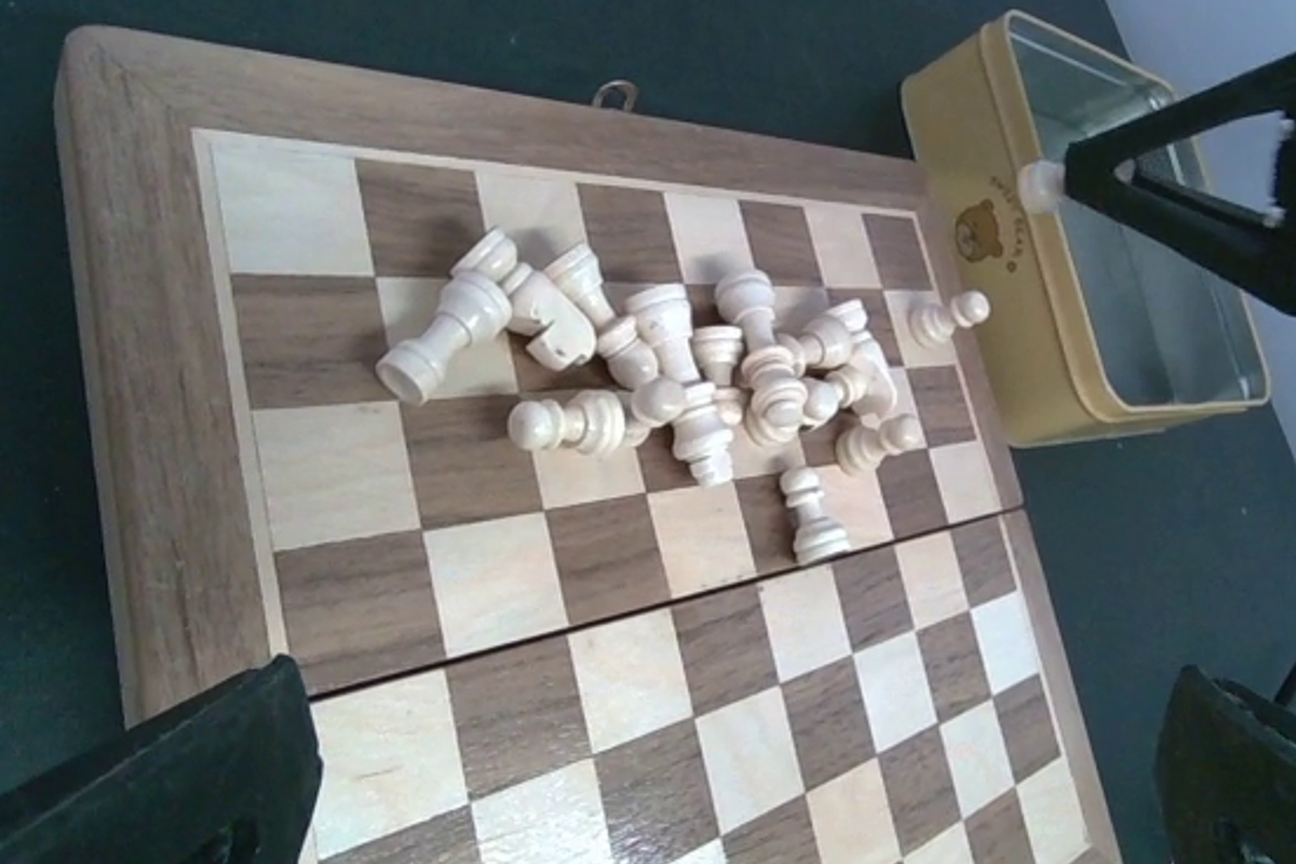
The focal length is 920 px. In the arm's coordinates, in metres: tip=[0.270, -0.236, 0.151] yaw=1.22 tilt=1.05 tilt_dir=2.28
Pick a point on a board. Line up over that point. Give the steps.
Board: at (426, 541)
Spot straight below the gripper: (355, 760)
Offset right in the picture ≈ 0.007 m
Offset up in the picture ≈ 0.045 m
Picture right, in the arm's axes = (cos(yaw), sin(yaw)) = (cos(1.22), sin(1.22)) = (0.344, 0.939)
Picture up, in the arm's axes = (-sin(yaw), cos(yaw)) = (-0.939, 0.344)
Move = offset right × picture right + offset up × picture up = 0.007 × (0.344, 0.939) + 0.045 × (-0.939, 0.344) = (-0.040, 0.022) m
Target = tip + move = (0.270, -0.236) + (-0.040, 0.022) = (0.230, -0.214) m
Length of the move = √((-0.040)² + 0.022²) = 0.046 m
Lined up before moving (within 0.02 m)? 0.046 ≥ 0.02, so no
